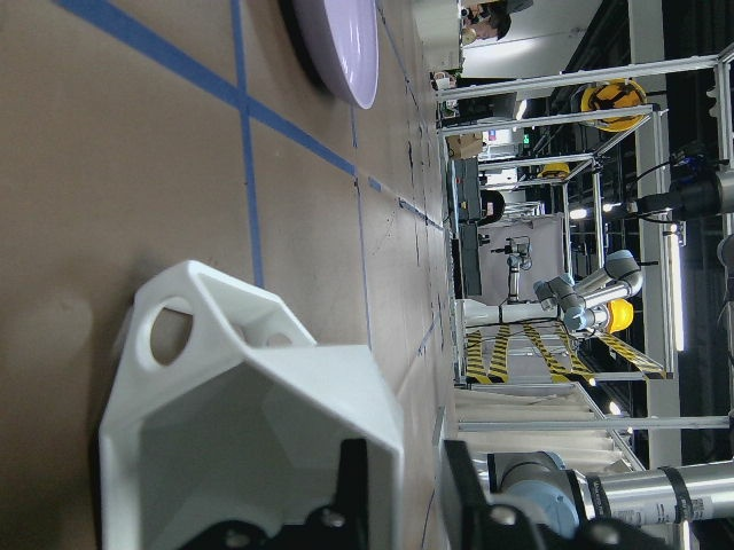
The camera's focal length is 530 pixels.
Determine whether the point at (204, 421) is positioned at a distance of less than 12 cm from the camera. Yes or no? No
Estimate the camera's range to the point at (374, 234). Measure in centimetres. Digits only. 53.8
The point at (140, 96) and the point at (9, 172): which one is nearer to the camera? point at (9, 172)
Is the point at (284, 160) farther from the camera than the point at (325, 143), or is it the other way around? point at (325, 143)
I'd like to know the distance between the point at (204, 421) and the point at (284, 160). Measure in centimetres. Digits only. 15.3
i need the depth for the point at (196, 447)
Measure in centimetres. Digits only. 17.8
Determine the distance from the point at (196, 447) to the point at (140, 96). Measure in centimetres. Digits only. 11.4
